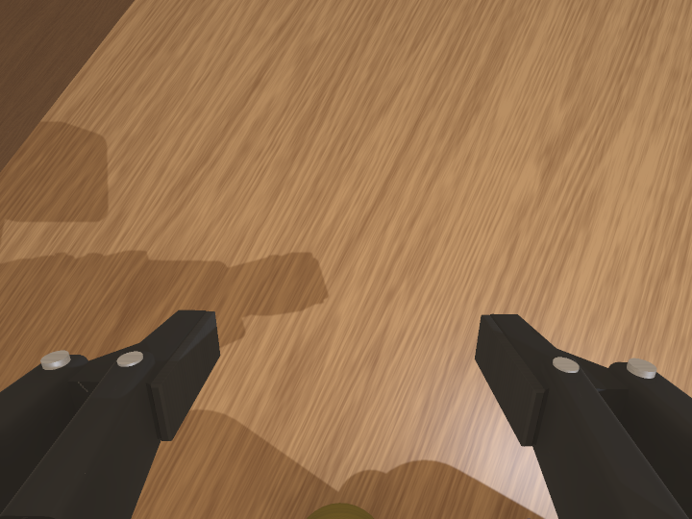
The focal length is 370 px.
Q: Along the viewing direction, how far away is pixel x=376, y=512? Use cm.
A: 18.3
Q: Depth reading at pixel x=557, y=343? Use cm.
A: 20.3
Q: Report the depth value at pixel x=360, y=217. Use cm.
A: 22.1
